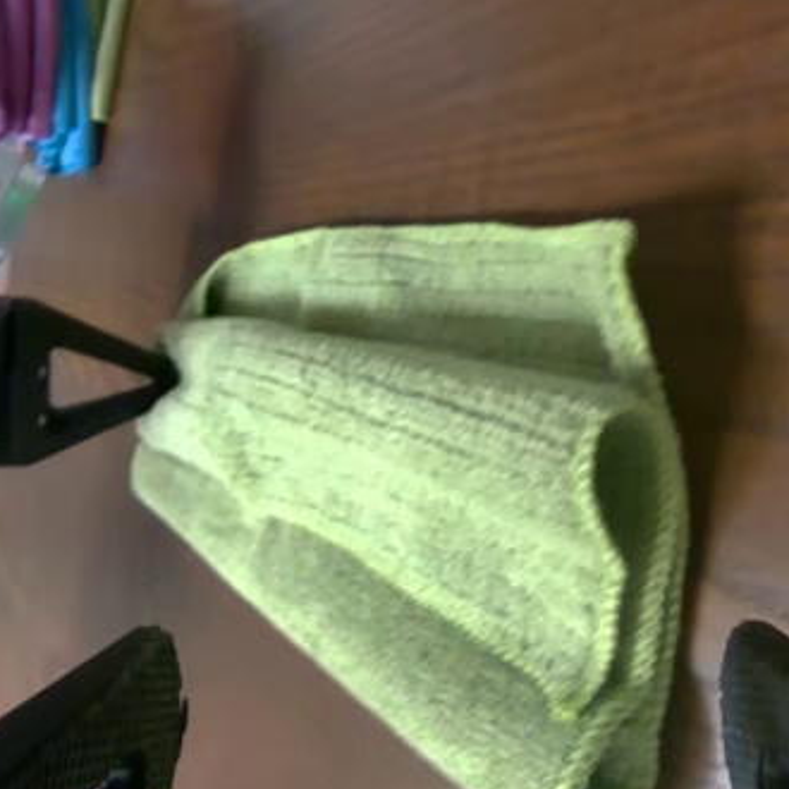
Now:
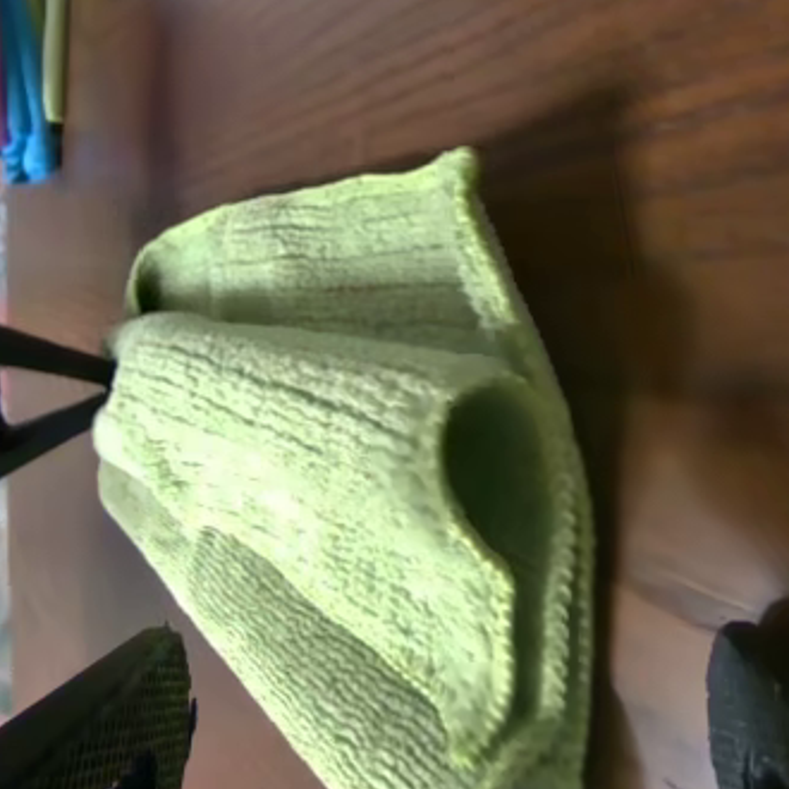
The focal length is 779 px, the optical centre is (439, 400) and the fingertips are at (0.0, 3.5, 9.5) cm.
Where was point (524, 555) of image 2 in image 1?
[631, 551]
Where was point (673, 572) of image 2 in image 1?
[756, 573]
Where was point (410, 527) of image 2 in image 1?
[544, 519]
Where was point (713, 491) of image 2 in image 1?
out of view
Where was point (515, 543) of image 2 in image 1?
[626, 540]
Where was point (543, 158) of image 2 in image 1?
[663, 233]
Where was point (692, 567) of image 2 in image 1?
[775, 570]
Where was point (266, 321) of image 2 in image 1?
[365, 336]
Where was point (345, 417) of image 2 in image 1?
[497, 425]
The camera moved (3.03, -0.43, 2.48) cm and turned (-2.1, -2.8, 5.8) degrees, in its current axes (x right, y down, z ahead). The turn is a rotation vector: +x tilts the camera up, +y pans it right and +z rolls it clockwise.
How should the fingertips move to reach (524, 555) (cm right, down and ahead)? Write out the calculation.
Same point in image 1: (631, 551)
Lens distortion: small
With the camera's turn undone = (631, 551) rotated by (2.1, 2.8, -5.8) degrees = (684, 501)
Parallax in x = 684 - 524 = 160 px
Pixels from centre = 684 - 439 = 245 px
Depth = (focal length * move right - pixels from centre * move ahead) / parallax = (779 * 3.03 - 245 * 2.48) / 160 = (2360.37 - 607.6) / 160 = 1752.77 / 160 = 11.0 cm
Right of the camera = (x - centre x) * depth / focal length = (524 - 439) * 11.0 / 779 = 1.2 cm
Down from the camera = (y - centre y) * depth / focal length = (555 - 400) * 11.0 / 779 = 2.2 cm
From the fingertips = (right, down, depth) - fingertips = (1.2, 2.2, 11.0) - (0.0, 3.5, 9.5) = (1.2, -1.3, 1.5) cm
Would closing now pinch that exact spot? no
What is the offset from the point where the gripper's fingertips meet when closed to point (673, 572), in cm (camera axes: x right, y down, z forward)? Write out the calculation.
Same point in image 1: (756, 573)
Lens distortion: small
With the camera's turn undone = (756, 573) rotated by (2.1, 2.8, -5.8) degrees = (814, 512)
Parallax in x = 814 - 673 = 141 px
Pixels from centre = 814 - 439 = 375 px
Depth = (focal length * move right - pixels from centre * move ahead) / parallax = (779 * 3.03 - 375 * 2.48) / 141 = (2360.37 - 930) / 141 = 1430.37 / 141 = 10.1 cm
Right of the camera = (x - centre x) * depth / focal length = (673 - 439) * 10.1 / 779 = 3.0 cm
Down from the camera = (y - centre y) * depth / focal length = (572 - 400) * 10.1 / 779 = 2.2 cm
From the fingertips = (right, down, depth) - fingertips = (3.0, 2.2, 10.1) - (0.0, 3.5, 9.5) = (3.0, -1.3, 0.6) cm
Would closing now pinch that exact spot? maybe
